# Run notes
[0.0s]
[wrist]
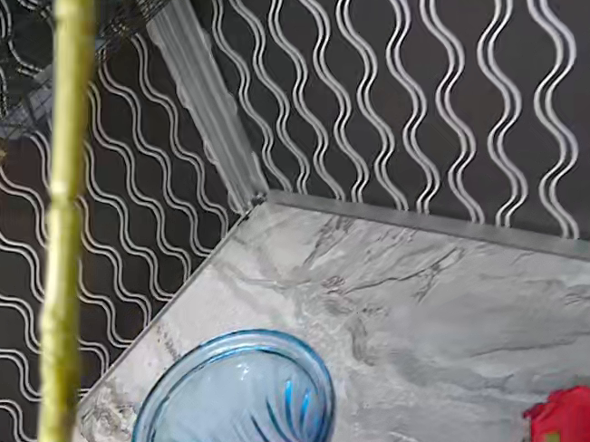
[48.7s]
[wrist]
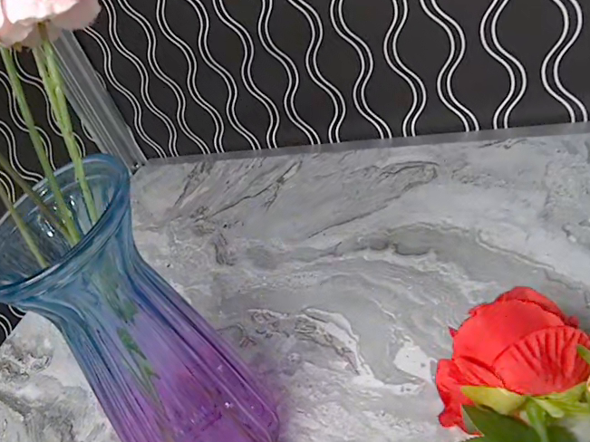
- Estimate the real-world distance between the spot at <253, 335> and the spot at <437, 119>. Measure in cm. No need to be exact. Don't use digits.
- twenty-seven centimetres
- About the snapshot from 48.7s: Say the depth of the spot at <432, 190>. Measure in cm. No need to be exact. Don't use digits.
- fifty-six centimetres
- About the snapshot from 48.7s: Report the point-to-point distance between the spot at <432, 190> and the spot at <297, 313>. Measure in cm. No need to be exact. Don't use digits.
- fifteen centimetres
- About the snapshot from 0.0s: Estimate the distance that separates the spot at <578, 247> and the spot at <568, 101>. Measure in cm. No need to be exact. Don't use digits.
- twelve centimetres
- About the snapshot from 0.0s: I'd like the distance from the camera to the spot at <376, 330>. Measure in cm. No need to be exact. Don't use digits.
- fifty-eight centimetres
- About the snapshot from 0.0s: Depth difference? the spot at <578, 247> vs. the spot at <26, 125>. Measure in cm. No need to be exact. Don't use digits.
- twelve centimetres
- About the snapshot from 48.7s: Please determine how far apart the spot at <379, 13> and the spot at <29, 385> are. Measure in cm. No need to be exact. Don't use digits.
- forty-seven centimetres
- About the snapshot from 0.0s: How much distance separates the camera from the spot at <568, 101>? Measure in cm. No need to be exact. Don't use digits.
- fifty-five centimetres
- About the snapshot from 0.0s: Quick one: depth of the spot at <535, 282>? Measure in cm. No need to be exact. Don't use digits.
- fifty-seven centimetres
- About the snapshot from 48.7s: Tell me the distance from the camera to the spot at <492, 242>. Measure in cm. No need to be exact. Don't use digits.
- fifty centimetres
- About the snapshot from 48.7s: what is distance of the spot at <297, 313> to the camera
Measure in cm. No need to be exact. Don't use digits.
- fifty-one centimetres
